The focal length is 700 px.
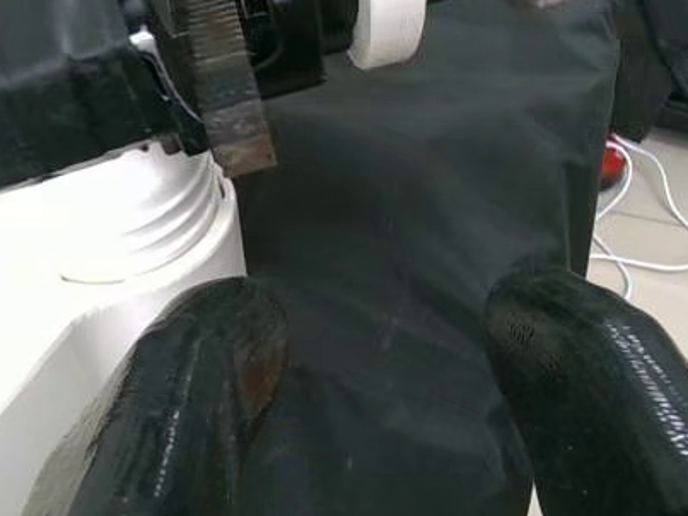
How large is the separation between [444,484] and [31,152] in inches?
5.69

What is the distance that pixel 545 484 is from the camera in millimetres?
83

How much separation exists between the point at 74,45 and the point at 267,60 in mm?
34

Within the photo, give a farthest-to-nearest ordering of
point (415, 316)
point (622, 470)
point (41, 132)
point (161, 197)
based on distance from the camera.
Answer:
point (415, 316)
point (161, 197)
point (41, 132)
point (622, 470)

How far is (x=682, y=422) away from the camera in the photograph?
6.4 cm

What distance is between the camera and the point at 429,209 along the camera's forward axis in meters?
0.259

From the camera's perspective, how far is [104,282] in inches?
6.76

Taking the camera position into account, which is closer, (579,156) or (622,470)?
(622,470)

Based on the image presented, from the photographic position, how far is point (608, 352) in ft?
0.233

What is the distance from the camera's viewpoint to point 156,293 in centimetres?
17.2

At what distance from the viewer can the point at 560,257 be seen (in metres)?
0.245

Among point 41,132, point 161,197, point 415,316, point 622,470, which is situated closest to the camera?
point 622,470

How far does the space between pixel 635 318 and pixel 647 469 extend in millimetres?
18

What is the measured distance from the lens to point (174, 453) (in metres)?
0.062

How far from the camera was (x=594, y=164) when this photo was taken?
0.274 m

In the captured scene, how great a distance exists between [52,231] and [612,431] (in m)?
0.131

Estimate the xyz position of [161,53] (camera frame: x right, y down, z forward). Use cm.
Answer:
(-2.5, -2.8, 9.7)

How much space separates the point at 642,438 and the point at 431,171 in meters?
0.212

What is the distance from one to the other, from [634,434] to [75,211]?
0.420ft

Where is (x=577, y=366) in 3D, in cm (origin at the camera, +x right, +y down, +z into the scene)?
(2.4, 1.1, 7.4)

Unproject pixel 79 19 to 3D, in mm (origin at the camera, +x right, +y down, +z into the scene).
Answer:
(-35, -31, 91)

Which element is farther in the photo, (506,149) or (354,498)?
(506,149)
